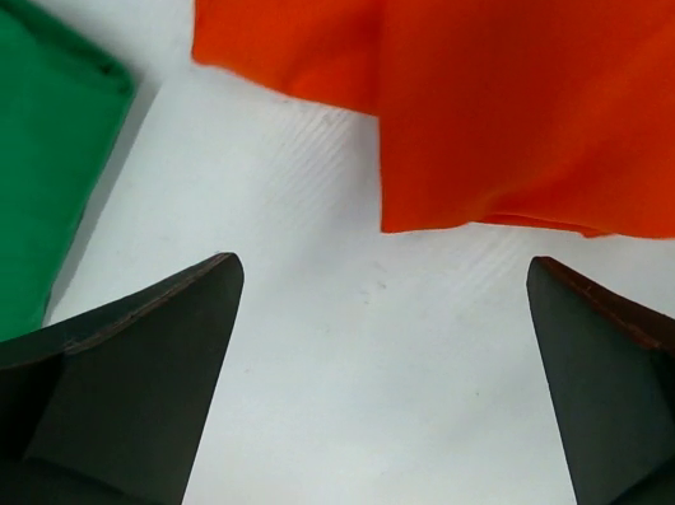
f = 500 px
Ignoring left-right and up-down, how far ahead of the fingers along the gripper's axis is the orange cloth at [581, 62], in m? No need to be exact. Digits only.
0.06
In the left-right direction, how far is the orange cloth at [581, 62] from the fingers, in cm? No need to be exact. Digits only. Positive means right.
6
